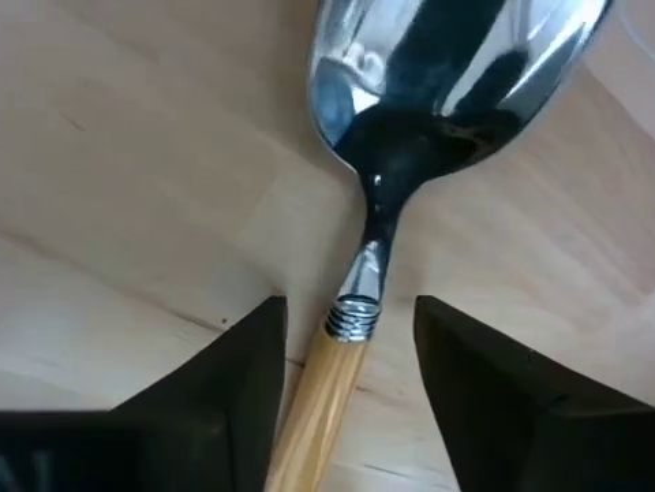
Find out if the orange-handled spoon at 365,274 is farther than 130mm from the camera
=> No.
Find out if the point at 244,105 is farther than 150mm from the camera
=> No.
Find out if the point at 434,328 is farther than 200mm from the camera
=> No.
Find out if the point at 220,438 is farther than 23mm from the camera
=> Yes.
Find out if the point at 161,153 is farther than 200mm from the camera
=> No.
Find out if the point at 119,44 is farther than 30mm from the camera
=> Yes.
